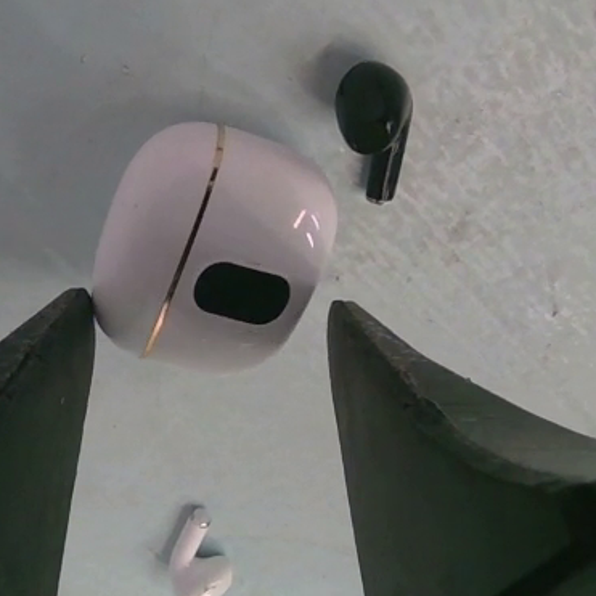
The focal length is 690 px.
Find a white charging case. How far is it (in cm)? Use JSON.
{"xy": [222, 219], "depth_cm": 12.9}
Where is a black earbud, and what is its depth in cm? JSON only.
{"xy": [373, 100], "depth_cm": 13.2}
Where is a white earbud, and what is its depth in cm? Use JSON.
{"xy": [203, 574], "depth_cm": 20.1}
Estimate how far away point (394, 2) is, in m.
0.133
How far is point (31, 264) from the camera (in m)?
0.157
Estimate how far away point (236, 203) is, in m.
0.128
